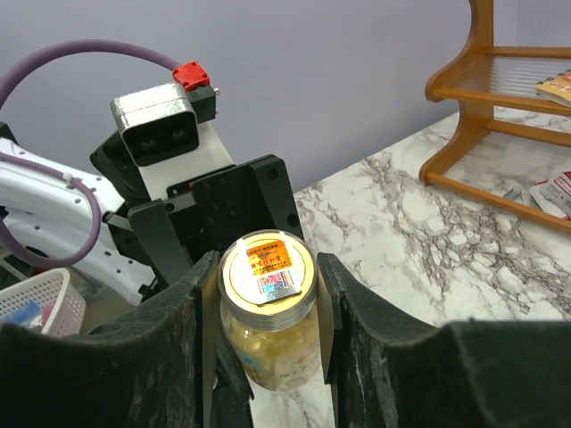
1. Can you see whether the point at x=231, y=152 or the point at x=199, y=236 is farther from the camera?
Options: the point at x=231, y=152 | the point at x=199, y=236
the point at x=231, y=152
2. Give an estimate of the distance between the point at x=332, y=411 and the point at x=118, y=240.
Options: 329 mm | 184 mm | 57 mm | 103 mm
329 mm
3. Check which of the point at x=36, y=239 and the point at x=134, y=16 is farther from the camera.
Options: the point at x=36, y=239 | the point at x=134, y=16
the point at x=134, y=16
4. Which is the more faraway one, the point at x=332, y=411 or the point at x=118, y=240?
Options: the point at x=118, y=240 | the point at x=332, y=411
the point at x=118, y=240
